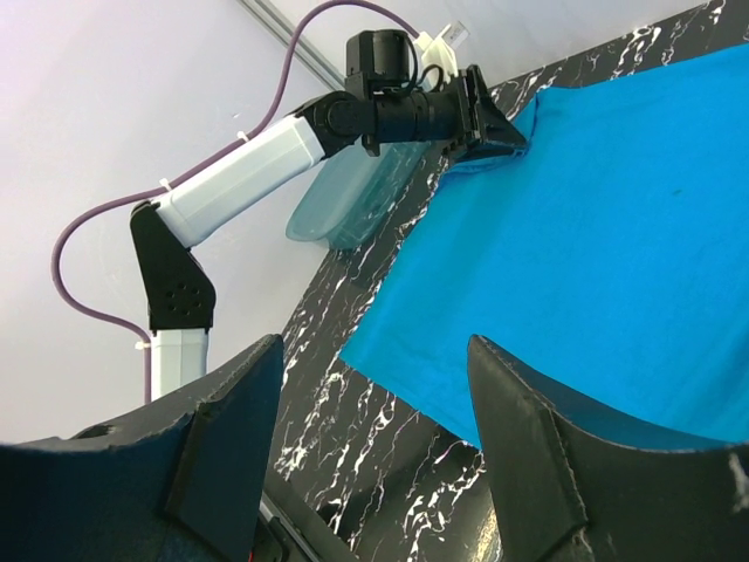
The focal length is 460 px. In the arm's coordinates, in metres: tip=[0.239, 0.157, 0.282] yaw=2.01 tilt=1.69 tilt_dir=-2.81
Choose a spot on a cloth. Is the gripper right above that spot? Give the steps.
Cloth: at (591, 252)
Spot straight below the gripper: (682, 558)
Error right in the image ≈ 0.044 m (measured parallel to the ground, though from here the point appears left of the landing spot)
Error up in the image ≈ 0.257 m
Image right, in the arm's axes = (cos(yaw), sin(yaw)) = (cos(2.01), sin(2.01)) = (-0.425, 0.905)
Image up, in the arm's axes = (-sin(yaw), cos(yaw)) = (-0.905, -0.425)
Move = error right × image right + error up × image up = 0.044 × (-0.425, 0.905) + 0.257 × (-0.905, -0.425) = (-0.251, -0.069) m
Target = tip + move = (0.239, 0.157) + (-0.251, -0.069) = (-0.012, 0.088) m
Distance to move = √((-0.251)² + (-0.069)²) = 0.260 m
Lined up (within 0.02 m)? 0.260 ≥ 0.02, so no
